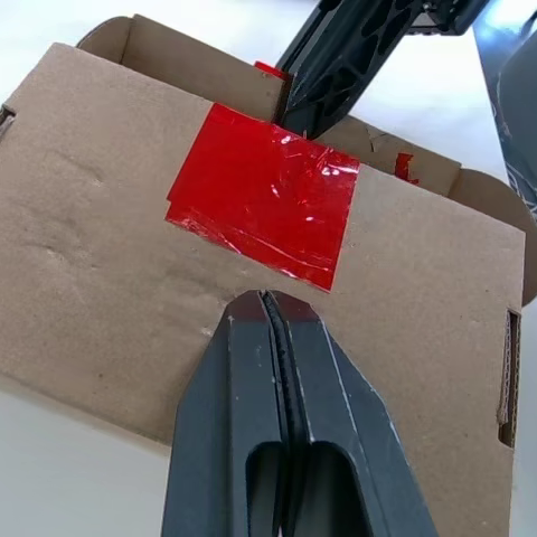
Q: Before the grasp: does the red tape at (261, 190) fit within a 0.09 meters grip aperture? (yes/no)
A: yes
